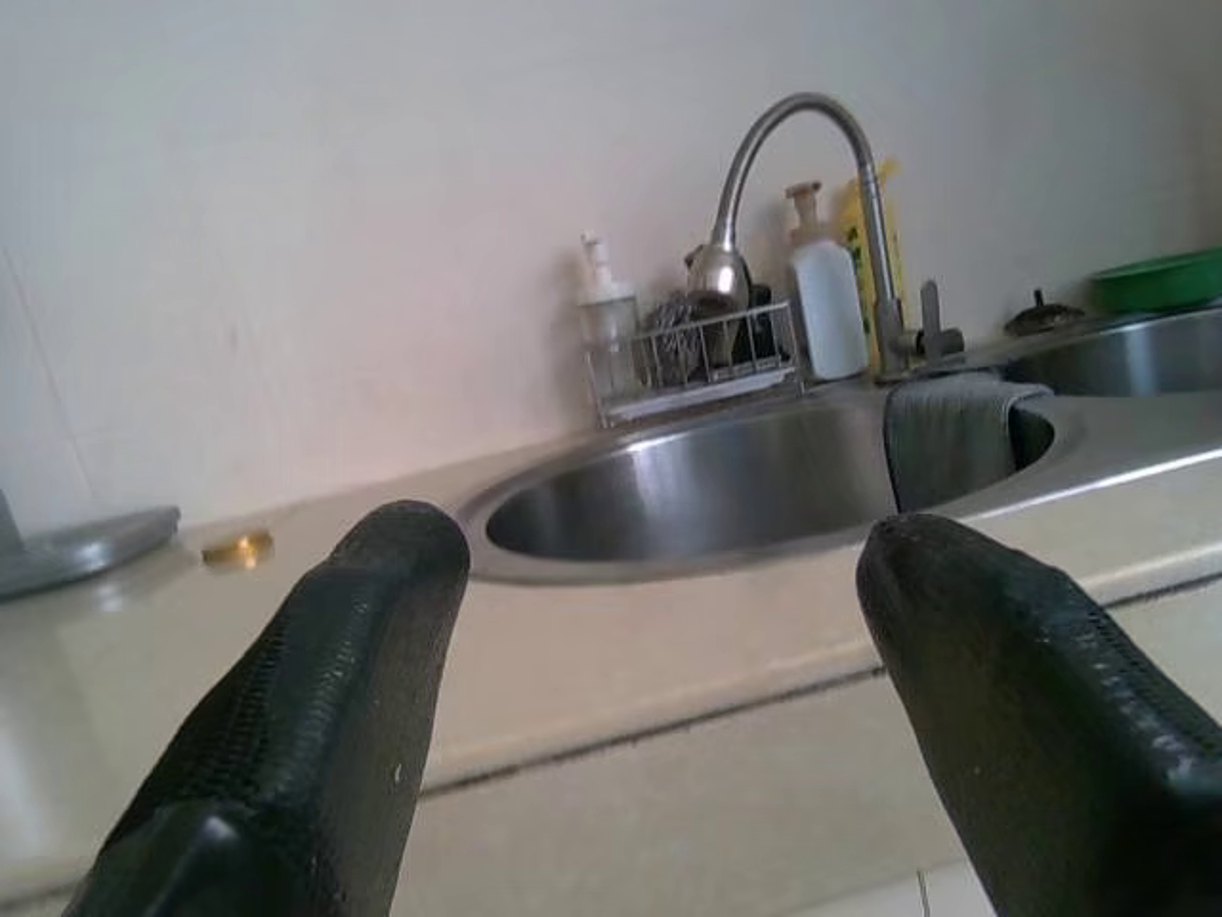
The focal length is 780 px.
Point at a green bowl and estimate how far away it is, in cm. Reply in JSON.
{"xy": [1177, 281], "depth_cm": 75.0}
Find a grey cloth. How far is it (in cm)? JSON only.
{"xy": [948, 421], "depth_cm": 58.8}
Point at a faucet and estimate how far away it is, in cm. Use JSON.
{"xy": [718, 281], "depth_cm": 52.8}
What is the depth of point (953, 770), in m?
0.081
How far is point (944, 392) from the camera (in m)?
0.602
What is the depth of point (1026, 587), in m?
0.071
